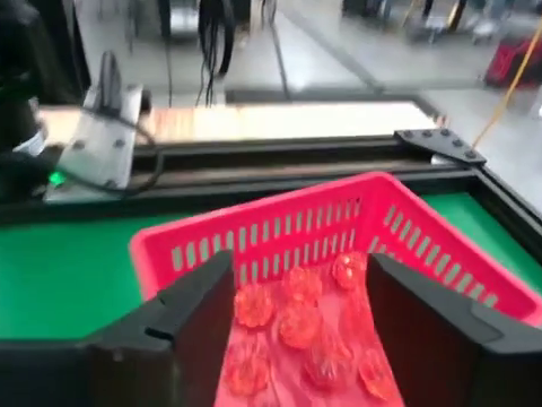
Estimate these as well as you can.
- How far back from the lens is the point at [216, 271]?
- 9.0 centimeters
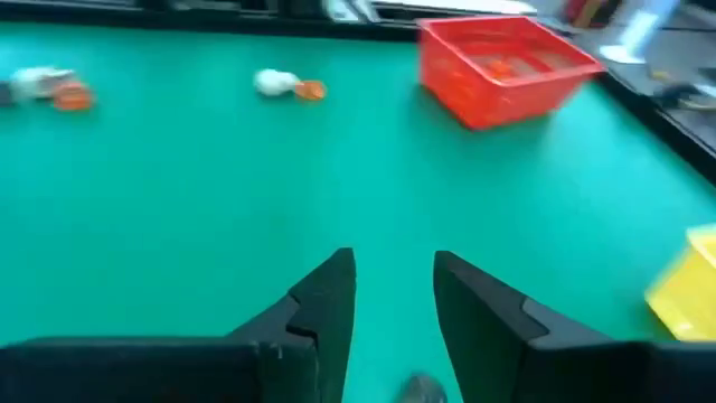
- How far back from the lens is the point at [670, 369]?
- 3.5 centimeters
